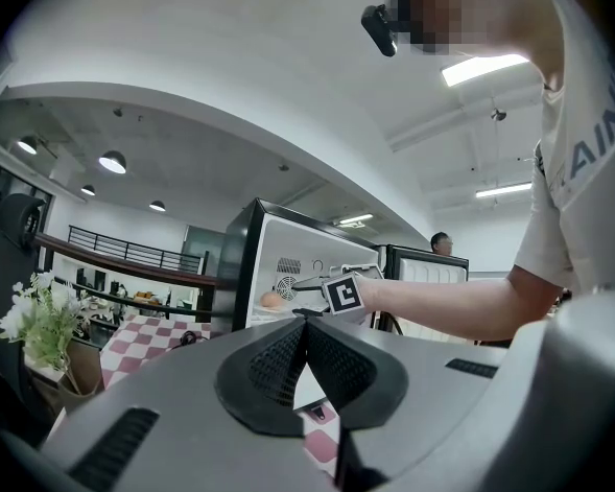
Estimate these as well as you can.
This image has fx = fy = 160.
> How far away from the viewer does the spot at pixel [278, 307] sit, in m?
~0.375 m
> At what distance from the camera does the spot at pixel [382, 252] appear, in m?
~0.457 m
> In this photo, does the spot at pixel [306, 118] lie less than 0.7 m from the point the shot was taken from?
No
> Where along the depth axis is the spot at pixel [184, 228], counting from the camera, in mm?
~4468 mm
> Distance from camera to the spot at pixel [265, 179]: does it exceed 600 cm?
No
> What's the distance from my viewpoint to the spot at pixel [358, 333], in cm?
~8.0 cm
